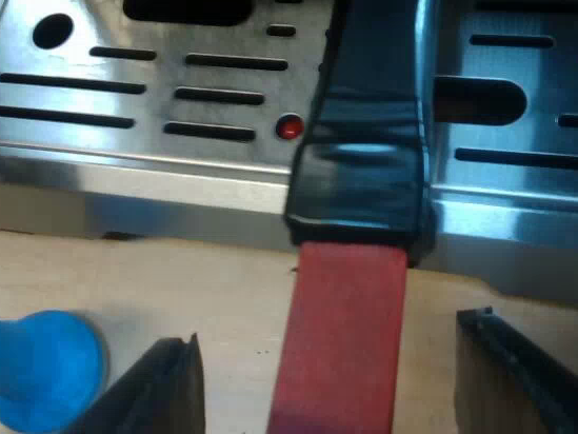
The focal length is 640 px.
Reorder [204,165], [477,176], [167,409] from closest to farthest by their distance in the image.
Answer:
[167,409] < [477,176] < [204,165]

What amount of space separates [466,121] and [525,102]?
0.83 inches

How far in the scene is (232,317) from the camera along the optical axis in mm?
276

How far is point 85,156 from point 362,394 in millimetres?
182

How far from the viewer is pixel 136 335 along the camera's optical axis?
0.924 feet

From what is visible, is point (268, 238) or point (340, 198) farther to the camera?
point (268, 238)

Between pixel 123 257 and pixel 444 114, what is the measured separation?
15.6 centimetres

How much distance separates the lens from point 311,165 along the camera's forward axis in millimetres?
117

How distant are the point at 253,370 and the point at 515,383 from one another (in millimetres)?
187

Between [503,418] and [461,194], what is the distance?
13.3 centimetres

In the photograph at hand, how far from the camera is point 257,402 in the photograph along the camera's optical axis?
0.260m

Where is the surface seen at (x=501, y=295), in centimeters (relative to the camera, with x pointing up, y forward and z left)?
(-3.2, 25.7, -8.6)

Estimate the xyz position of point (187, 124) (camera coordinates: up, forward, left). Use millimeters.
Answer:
(35, 250, 39)

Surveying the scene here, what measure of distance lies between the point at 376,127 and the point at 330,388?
0.047m

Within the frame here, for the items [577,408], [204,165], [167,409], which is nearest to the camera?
[577,408]

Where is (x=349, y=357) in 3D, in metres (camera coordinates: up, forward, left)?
(-0.023, 0.107, -0.010)

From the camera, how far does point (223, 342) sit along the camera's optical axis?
27.2cm

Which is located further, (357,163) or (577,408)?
(357,163)

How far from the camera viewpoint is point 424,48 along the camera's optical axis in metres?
0.124

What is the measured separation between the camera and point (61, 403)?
0.260 metres

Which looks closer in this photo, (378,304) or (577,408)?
(577,408)

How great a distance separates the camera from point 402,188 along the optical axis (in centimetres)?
11.2

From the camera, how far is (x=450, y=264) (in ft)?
0.767
